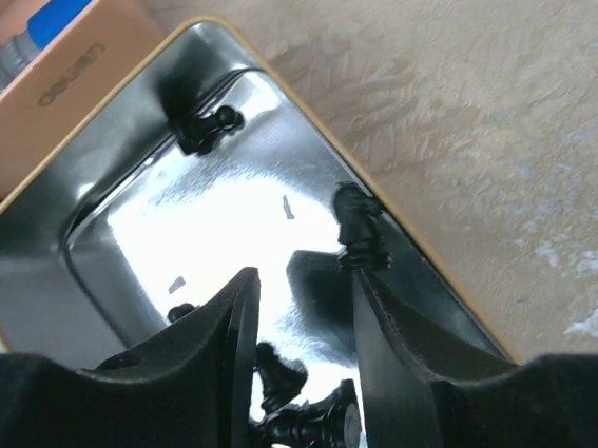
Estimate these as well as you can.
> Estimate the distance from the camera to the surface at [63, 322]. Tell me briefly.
Roughly 16.9 cm from the viewpoint.
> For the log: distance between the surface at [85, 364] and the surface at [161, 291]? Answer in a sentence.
My estimate is 3.7 cm.
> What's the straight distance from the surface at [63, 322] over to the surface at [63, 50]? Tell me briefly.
9.5 cm
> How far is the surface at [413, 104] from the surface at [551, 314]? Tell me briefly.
roughly 8.8 cm
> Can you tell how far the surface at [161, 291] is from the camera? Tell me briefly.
Roughly 18.2 cm.
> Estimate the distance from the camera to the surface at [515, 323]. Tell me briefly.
Maybe 15.9 cm.
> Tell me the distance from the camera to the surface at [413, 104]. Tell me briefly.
Looks like 16.5 cm.
